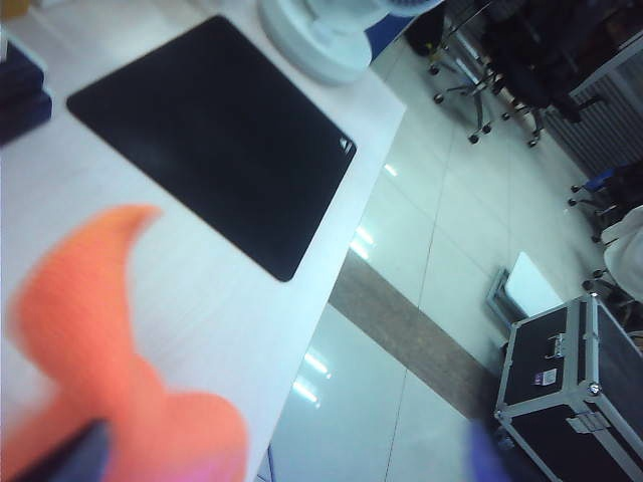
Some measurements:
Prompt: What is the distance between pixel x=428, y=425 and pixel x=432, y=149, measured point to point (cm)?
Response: 169.3 cm.

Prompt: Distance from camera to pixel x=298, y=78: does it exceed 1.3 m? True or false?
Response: False.

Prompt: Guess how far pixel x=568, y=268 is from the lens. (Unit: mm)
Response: 3244 mm.

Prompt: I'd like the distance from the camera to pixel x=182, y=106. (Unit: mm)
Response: 505 mm.

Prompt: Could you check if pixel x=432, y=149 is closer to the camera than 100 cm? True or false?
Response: False.

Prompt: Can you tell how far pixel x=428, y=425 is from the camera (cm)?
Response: 156.6 cm.

